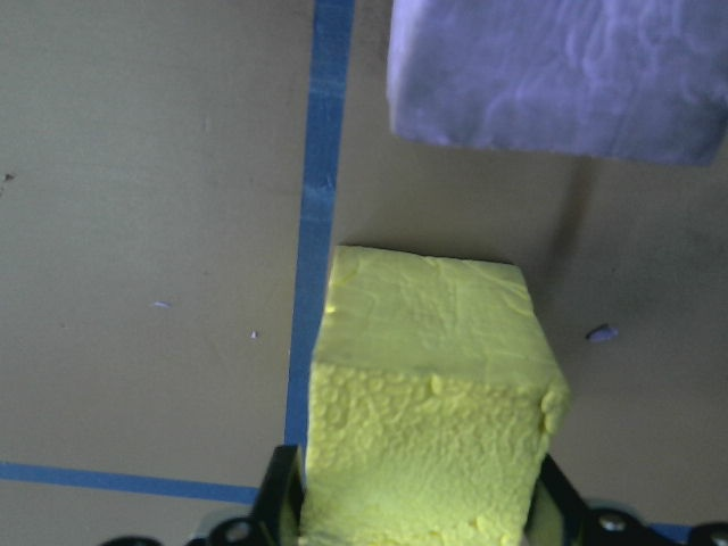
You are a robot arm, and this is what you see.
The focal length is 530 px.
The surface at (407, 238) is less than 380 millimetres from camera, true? yes
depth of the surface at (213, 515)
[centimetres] 22.4 centimetres
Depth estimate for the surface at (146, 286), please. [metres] 0.174 metres
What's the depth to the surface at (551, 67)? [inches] 3.4 inches
